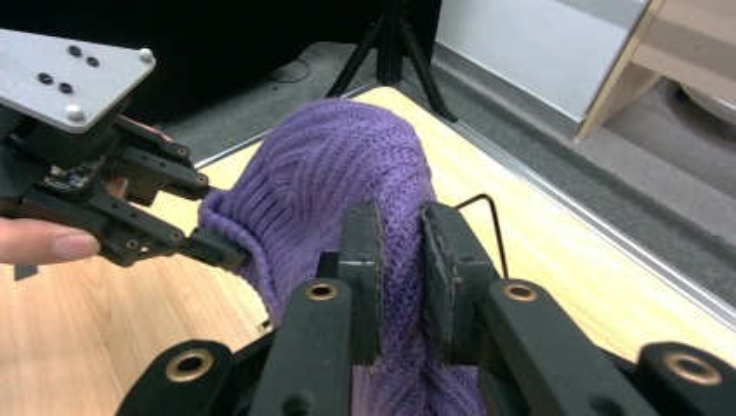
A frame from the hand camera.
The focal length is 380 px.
Question: I'd like the distance from the camera to the surface at (683, 238).
Answer: 110.2 cm

Question: The crown located at (400, 252) — depth?
Answer: 9.7 cm

Question: How far back is the surface at (499, 118) relative to the surface at (370, 144), as seen by the camera?
Answer: 132.4 cm

